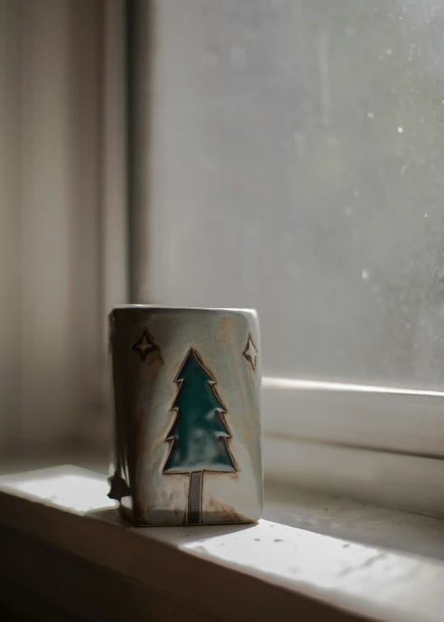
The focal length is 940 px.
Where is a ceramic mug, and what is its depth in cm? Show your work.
Location: (187, 415)
Opposite edges: (180, 308), (193, 523)
Apparent size = sqrt((193 - 180)^2 + (523 - 308)^2) = 215 px
Real size ≈ 10.3 cm
Distance = focal length * real size / apparent size = 940 * 10.3 / 215 = 45.0 cm
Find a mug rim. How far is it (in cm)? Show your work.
Location: (180, 308)
Opposite edges: (113, 308), (256, 311)
Apparent size = sqrt((256 - 113)^2 + (311 - 308)^2) = 143 px
Real size ≈ 7.0 cm
Distance = focal length * real size / apparent size = 940 * 7.0 / 143 = 46.0 cm
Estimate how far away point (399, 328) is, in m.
0.523
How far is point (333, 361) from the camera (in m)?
0.552
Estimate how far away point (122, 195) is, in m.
0.674
